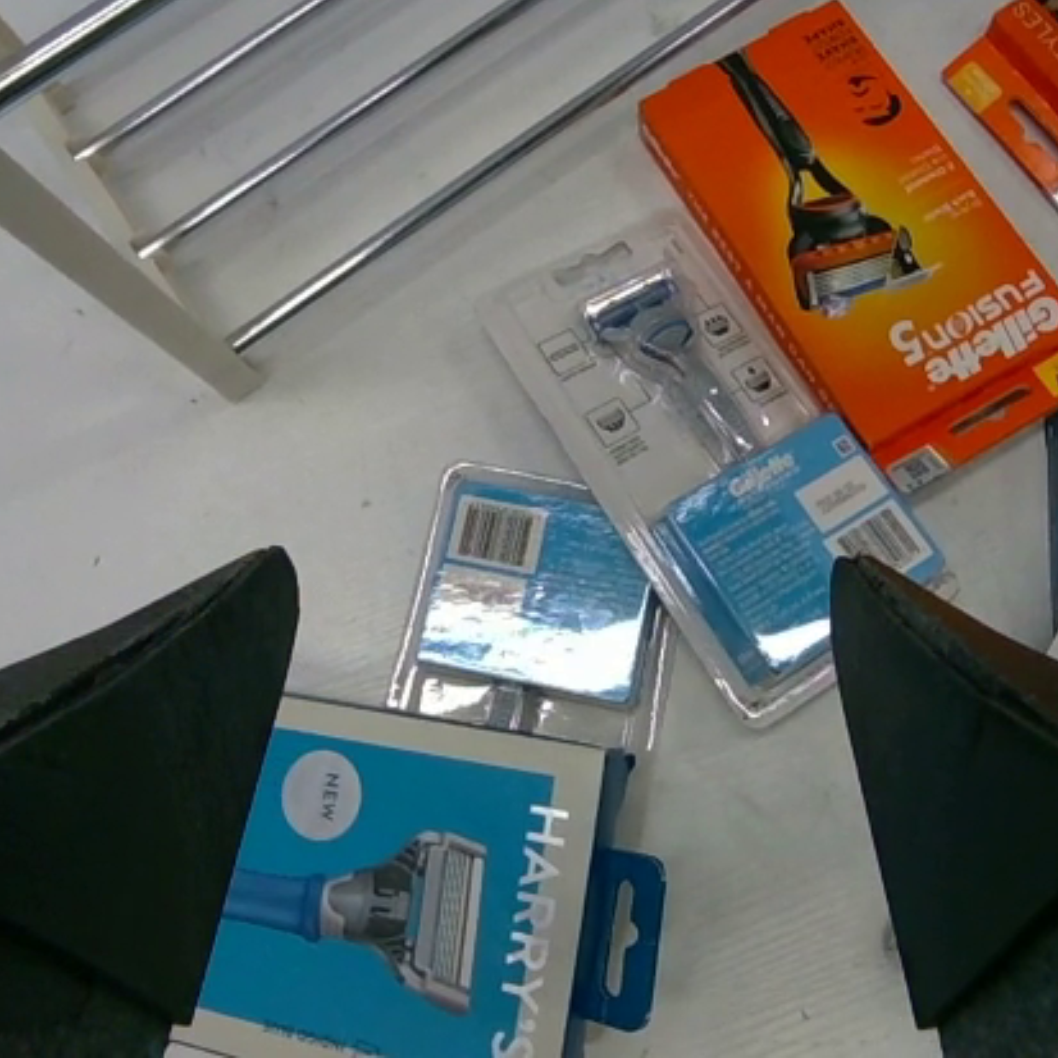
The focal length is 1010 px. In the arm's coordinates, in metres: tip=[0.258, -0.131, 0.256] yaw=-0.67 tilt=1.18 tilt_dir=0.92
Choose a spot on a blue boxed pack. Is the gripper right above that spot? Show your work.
Blue boxed pack: pixel (426, 890)
Where the gripper would land: (622, 683)
Error right in the picture: about -0.060 m
Error up in the picture: about -0.066 m
Picture right, in the arm's axes = (cos(yaw), sin(yaw)) = (cos(-0.67), sin(-0.67)) = (0.784, -0.621)
Picture up, in the arm's axes = (-sin(yaw), cos(yaw)) = (0.621, 0.784)
Move = error right * picture right + error up * picture up = -0.060 * (0.784, -0.621) + (-0.066) * (0.621, 0.784) = (-0.088, -0.014) m
Target = tip + move = (0.258, -0.131) + (-0.088, -0.014) = (0.170, -0.145) m
Length of the move = sqrt((-0.088)^2 + (-0.014)^2) = 0.089 m
Lined up (within 0.02 m)? 0.089 >= 0.02, so no
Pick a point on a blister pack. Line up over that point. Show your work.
Blister pack: pixel (739, 488)
Where the gripper would land: (622, 683)
Error right in the picture: about 0.042 m
Error up in the picture: about 0.068 m
Picture right, in the arm's axes = (cos(yaw), sin(yaw)) = (cos(-0.67), sin(-0.67)) = (0.784, -0.621)
Picture up, in the arm's axes = (-sin(yaw), cos(yaw)) = (0.621, 0.784)
Move = error right * picture right + error up * picture up = 0.042 * (0.784, -0.621) + 0.068 * (0.621, 0.784) = (0.075, 0.027) m
Target = tip + move = (0.258, -0.131) + (0.075, 0.027) = (0.333, -0.104) m
Length of the move = sqrt(0.075^2 + 0.027^2) = 0.080 m
Lined up already (within 0.02 m)? 0.080 >= 0.02, so no
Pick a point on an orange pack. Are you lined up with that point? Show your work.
Orange pack: pixel (920, 316)
Where the gripper would land: (622, 683)
Error right in the picture: about 0.114 m
Error up in the picture: about 0.138 m
Picture right, in the arm's axes = (cos(yaw), sin(yaw)) = (cos(-0.67), sin(-0.67)) = (0.784, -0.621)
Picture up, in the arm's axes = (-sin(yaw), cos(yaw)) = (0.621, 0.784)
Move = error right * picture right + error up * picture up = 0.114 * (0.784, -0.621) + 0.138 * (0.621, 0.784) = (0.175, 0.037) m
Target = tip + move = (0.258, -0.131) + (0.175, 0.037) = (0.433, -0.094) m
Length of the move = sqrt(0.175^2 + 0.037^2) = 0.179 m
Lined up (within 0.02 m)? 0.179 >= 0.02, so no
